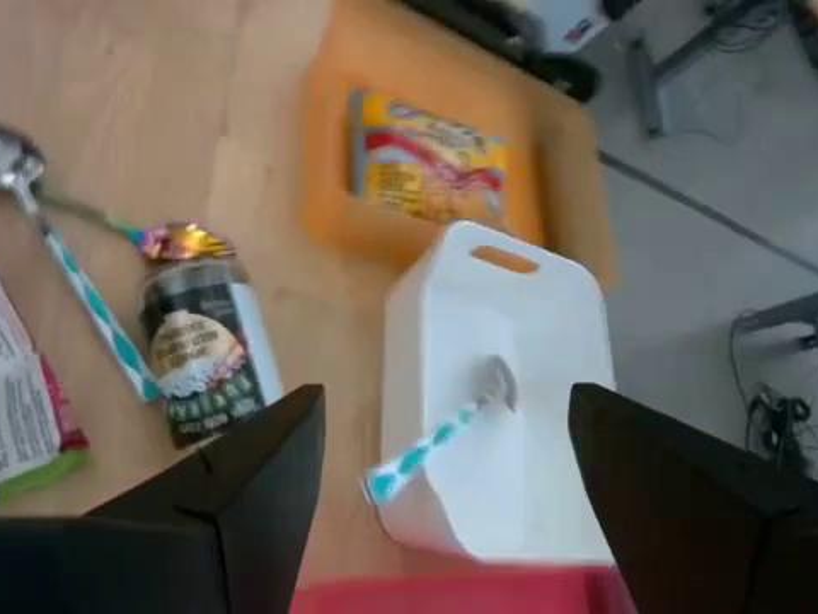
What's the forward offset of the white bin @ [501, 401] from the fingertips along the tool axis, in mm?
Roughly 259 mm
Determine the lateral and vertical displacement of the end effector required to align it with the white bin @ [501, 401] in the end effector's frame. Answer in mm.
Right: 68 mm; down: 149 mm
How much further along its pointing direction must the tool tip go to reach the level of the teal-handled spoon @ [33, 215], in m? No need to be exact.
Roughly 0.18 m
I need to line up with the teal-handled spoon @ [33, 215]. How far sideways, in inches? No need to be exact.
Left: 8 in
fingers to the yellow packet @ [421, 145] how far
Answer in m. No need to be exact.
Roughly 0.32 m
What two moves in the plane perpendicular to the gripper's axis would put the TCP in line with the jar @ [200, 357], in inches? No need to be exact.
Left: 4 in; down: 2 in
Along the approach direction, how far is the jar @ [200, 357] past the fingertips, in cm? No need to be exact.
Roughly 13 cm
